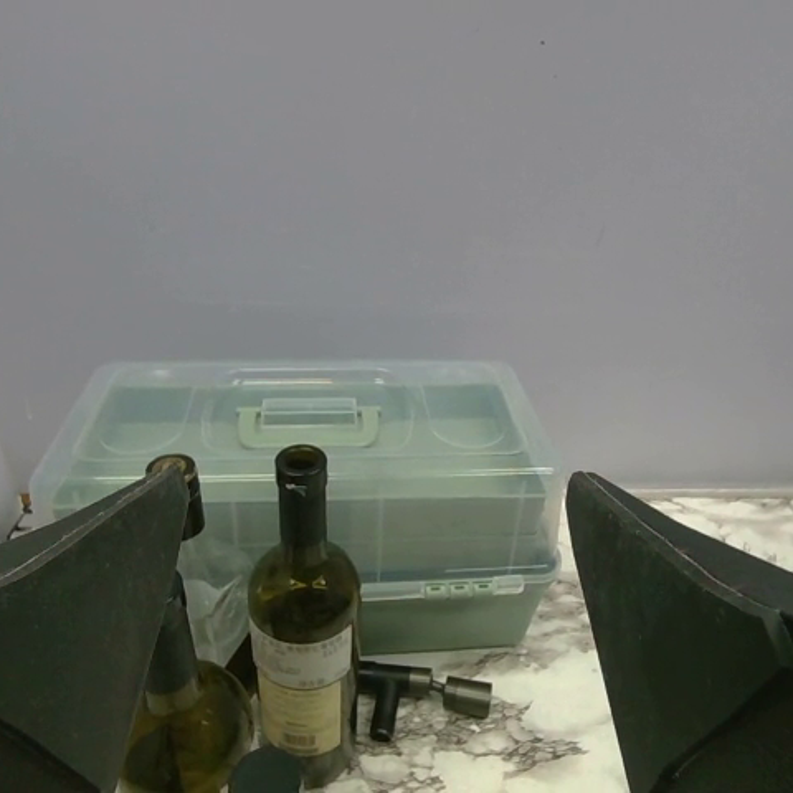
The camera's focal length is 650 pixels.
What lateral offset separates the wine bottle at column 306, row 579 from the gripper's fingertips?
Answer:
left: 5.4 centimetres
Side offset from my fingertips to the plastic box at column 445, row 478?
Answer:
right: 3.7 centimetres
What advance is still needed to bring the fingertips level with the plastic box at column 445, row 478?
Answer:
approx. 19.5 centimetres
